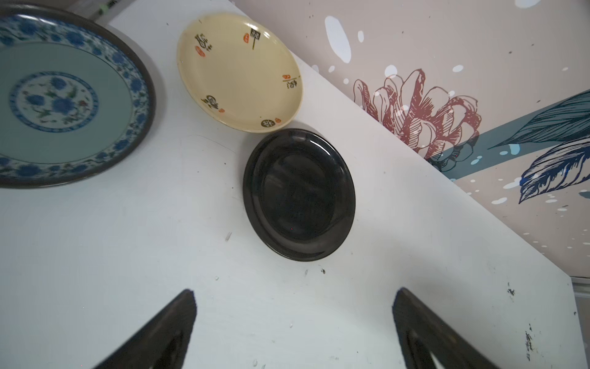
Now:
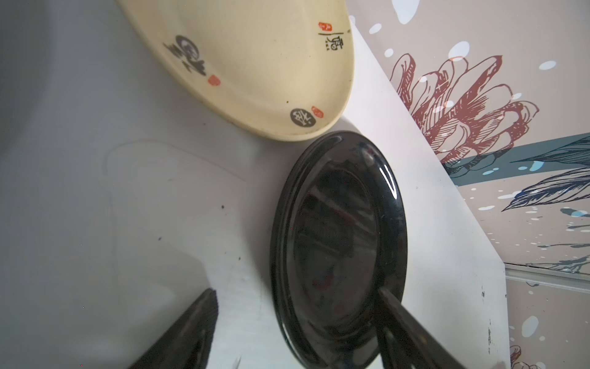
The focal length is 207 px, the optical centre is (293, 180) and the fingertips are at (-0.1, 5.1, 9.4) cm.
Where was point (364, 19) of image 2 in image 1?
[323, 65]
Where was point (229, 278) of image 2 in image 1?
[227, 195]
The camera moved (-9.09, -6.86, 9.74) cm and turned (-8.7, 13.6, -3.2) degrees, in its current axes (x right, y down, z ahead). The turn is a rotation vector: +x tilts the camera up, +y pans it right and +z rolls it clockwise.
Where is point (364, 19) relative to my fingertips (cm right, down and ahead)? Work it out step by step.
In image 1: (323, 65)
Lens distortion: small
Corrected for the turn = (323, 65) rotated by (8.7, -13.6, 3.2) degrees = (282, 22)
Disparity in x = 282 − 364 = -82 px
Pixels from centre = 282 − 293 = -11 px
Depth = (focal length × move right − pixels from centre × move ahead) / disparity = (207 × (-9.09) − (-11) × 9.74) / (-82) = (-1881.63 − (-107.14)) / (-82) = -1774.49 / (-82) = 21.6 cm
Right of the camera ≈ 7.4 cm
Down from the camera ≈ -15.6 cm
Offset = (right, down, depth) − fingertips = (7.4, -15.6, 21.6) − (-0.1, 5.1, 9.4) = (7.5, -20.7, 12.2) cm
Between the fingers? no
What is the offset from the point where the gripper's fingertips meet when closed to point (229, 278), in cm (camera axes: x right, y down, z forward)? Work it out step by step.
In image 1: (227, 195)
Lens distortion: small
Corrected for the turn = (227, 195) rotated by (8.7, -13.6, 3.2) degrees = (167, 158)
Disparity in y = 158 − 278 = -120 px
Pixels from centre = 158 − 180 = -22 px
Depth = (focal length × move down − pixels from centre × move ahead) / disparity = (207 × (-6.86) − (-22) × 9.74) / (-120) = (-1420.02 − (-214.28)) / (-120) = -1205.74 / (-120) = 10.0 cm
Right of the camera ≈ -3.1 cm
Down from the camera ≈ 4.5 cm
Offset = (right, down, depth) − fingertips = (-3.1, 4.5, 10.0) − (-0.1, 5.1, 9.4) = (-3.0, -0.6, 0.6) cm
Between the fingers? maybe
